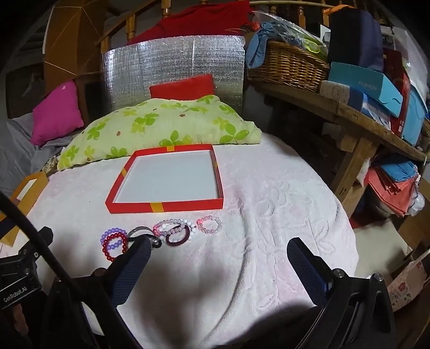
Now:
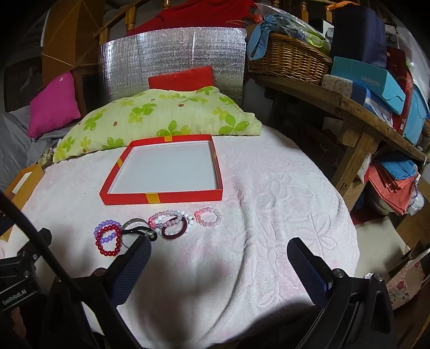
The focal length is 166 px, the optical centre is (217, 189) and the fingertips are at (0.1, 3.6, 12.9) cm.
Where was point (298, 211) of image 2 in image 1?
[297, 217]
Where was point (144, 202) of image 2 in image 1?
[149, 210]
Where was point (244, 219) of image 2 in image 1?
[244, 226]
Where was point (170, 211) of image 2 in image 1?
[173, 220]
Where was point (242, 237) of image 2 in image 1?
[242, 243]
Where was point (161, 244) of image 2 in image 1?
[166, 251]
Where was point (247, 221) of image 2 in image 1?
[246, 228]
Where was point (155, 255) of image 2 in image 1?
[159, 260]
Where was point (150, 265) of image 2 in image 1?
[155, 271]
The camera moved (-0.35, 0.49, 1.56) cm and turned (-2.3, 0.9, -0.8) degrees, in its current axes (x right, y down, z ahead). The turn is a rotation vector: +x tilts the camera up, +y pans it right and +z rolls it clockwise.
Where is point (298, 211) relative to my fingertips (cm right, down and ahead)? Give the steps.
Same point in image 1: (297, 217)
Lens distortion: small
Corrected for the turn = (297, 217) rotated by (2.3, -0.9, 0.8) degrees = (293, 211)
Disparity in x = 293 − 298 = -5 px, too small to triangulate
Depth by eye ≈ 32.5 cm
Right of the camera ≈ 17.5 cm
Down from the camera ≈ 4.9 cm
Offset = (right, down, depth) − fingertips = (17.5, 4.9, 32.5) − (0.1, 3.6, 12.9) = (17.4, 1.3, 19.6) cm
Between the fingers? no
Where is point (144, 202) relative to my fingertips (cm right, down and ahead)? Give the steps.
Same point in image 1: (149, 210)
Lens distortion: small
Corrected for the turn = (149, 210) rotated by (2.3, -0.9, 0.8) degrees = (146, 202)
Disparity in x = 146 − 144 = 2 px, too small to triangulate
Depth by eye ≈ 31.2 cm
Right of the camera ≈ -14.8 cm
Down from the camera ≈ 2.6 cm
Offset = (right, down, depth) − fingertips = (-14.8, 2.6, 31.2) − (0.1, 3.6, 12.9) = (-14.9, -1.0, 18.3) cm
Between the fingers? no
